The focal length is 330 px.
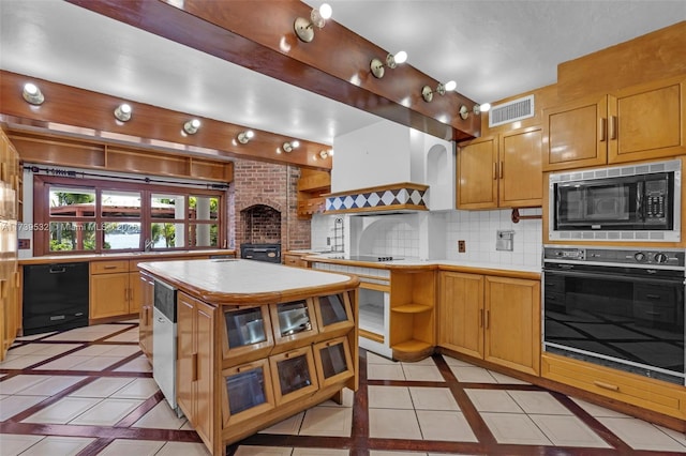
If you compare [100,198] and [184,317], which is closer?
[184,317]

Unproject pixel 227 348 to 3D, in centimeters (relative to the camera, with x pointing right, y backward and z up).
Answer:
(-59, -168, -62)

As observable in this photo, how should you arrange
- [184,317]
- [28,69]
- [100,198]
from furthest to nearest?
[100,198]
[28,69]
[184,317]

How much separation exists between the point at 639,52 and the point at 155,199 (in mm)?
6106

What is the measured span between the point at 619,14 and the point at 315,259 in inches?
126

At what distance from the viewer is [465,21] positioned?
200 centimetres

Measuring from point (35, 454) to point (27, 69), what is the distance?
2672mm

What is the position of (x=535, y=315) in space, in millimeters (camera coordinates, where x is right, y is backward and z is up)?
(1497, -2545, -680)

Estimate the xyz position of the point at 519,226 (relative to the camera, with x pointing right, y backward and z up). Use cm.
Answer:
(171, -318, 2)

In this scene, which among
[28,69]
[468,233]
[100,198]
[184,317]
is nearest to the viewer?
[184,317]

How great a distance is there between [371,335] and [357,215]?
5.01 ft

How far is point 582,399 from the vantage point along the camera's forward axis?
7.73 ft

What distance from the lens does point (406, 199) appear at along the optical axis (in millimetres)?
3383

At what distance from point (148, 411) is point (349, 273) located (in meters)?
2.07

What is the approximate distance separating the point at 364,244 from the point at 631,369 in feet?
9.03

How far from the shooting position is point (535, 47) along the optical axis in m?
2.29

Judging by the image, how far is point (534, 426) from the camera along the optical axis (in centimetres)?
205

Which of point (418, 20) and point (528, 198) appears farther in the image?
point (528, 198)

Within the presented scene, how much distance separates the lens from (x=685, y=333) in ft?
6.31

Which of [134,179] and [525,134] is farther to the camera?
[134,179]

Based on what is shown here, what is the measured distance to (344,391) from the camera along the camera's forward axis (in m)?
2.48

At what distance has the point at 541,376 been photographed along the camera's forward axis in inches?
98.7

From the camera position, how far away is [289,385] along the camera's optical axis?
1938mm
